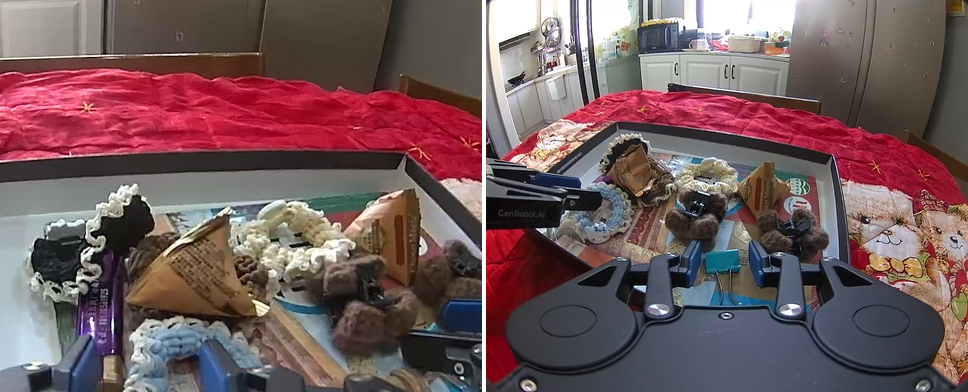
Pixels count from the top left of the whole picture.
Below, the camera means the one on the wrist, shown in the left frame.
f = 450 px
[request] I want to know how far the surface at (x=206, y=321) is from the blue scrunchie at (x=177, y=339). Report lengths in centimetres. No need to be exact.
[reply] roughly 2 centimetres
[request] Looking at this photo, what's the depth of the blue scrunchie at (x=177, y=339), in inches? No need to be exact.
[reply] 7 inches.
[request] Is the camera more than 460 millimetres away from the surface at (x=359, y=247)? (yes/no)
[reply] no
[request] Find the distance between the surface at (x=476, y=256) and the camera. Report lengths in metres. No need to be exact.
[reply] About 0.29 metres.
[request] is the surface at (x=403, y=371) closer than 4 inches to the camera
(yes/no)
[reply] no
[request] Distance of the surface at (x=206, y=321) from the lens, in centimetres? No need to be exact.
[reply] Close to 20 centimetres.
